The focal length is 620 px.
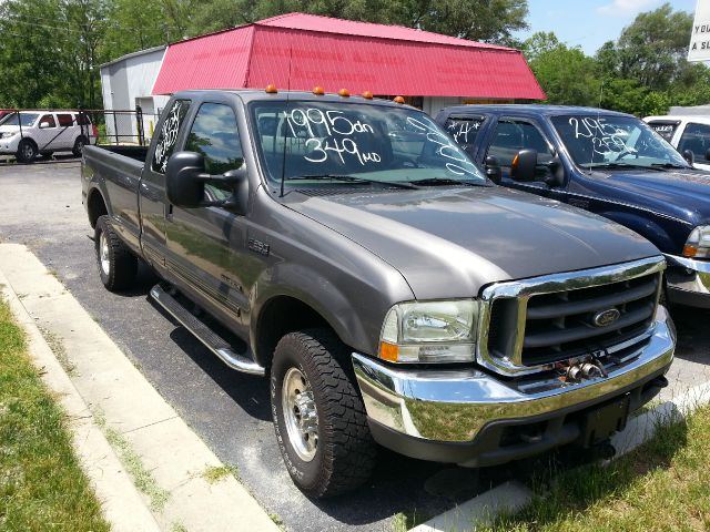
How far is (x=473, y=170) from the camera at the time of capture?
4.19 meters

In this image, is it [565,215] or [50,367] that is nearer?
[565,215]

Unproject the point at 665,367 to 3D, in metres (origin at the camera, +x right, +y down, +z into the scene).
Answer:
(1.54, 0.50, 3.07)

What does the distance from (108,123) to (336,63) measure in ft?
59.9

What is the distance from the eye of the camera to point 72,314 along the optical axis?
5.57m

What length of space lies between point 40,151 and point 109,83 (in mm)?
13389

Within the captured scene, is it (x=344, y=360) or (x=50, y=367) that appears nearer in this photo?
(x=344, y=360)

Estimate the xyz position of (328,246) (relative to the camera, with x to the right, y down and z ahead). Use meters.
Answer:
(-0.12, -0.09, 2.80)

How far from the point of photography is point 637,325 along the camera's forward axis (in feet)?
10.0

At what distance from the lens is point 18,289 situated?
6227mm

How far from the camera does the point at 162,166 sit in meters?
4.60

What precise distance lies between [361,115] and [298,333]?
5.66ft

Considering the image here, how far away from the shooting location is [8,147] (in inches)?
835

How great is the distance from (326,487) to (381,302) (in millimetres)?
963

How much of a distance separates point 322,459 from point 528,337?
106cm

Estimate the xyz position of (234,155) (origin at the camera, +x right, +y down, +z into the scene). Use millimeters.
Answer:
(-723, -663, 3709)

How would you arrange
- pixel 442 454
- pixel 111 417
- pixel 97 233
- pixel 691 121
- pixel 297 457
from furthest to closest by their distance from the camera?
1. pixel 691 121
2. pixel 97 233
3. pixel 111 417
4. pixel 297 457
5. pixel 442 454

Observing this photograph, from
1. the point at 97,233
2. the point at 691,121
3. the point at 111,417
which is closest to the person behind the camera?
the point at 111,417

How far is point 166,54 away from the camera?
82.7 ft

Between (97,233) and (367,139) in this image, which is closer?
(367,139)

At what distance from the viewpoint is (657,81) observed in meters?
64.3

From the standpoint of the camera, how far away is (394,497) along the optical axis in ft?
10.1

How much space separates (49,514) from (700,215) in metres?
4.67
